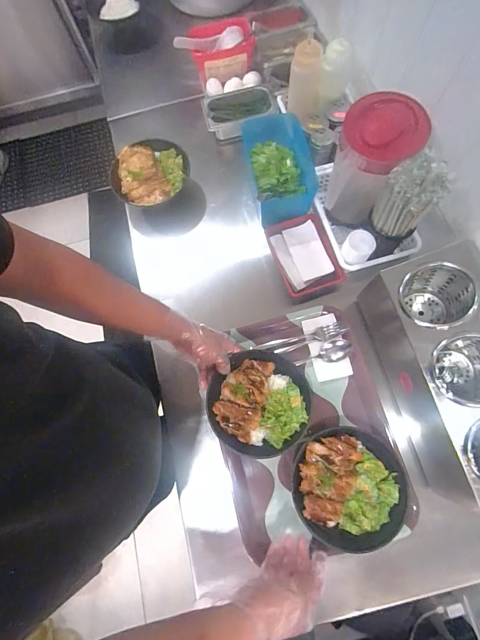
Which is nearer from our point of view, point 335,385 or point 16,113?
point 335,385

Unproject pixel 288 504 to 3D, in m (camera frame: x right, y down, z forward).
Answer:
(0.087, 0.333, 0.547)

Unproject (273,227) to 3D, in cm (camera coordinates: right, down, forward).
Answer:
(7.6, -20.5, 70.3)

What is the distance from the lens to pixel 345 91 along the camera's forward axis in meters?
0.740

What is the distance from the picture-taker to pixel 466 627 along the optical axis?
2.630 feet

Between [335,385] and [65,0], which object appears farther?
[65,0]

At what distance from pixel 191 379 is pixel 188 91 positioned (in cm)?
87.2

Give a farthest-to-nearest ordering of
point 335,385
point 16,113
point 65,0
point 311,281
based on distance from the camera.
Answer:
point 16,113 > point 65,0 > point 311,281 > point 335,385

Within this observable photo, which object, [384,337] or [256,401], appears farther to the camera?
[384,337]

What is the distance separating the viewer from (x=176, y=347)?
54.0 cm

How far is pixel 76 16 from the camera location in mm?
1432

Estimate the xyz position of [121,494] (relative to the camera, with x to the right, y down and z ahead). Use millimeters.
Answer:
(-153, 227, 388)

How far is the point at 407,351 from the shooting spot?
0.637 metres

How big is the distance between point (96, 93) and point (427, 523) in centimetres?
226.8

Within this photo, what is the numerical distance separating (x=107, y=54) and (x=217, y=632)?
1413 millimetres

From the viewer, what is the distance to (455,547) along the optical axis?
1.761 ft

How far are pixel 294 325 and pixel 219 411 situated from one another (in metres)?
0.238

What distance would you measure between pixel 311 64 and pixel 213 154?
0.306 metres

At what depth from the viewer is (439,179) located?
485 millimetres

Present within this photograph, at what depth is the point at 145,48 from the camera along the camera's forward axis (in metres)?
0.948

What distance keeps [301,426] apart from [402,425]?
26.2cm

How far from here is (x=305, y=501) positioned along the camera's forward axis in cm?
49.5

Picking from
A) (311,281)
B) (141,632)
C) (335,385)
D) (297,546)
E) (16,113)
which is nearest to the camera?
(141,632)
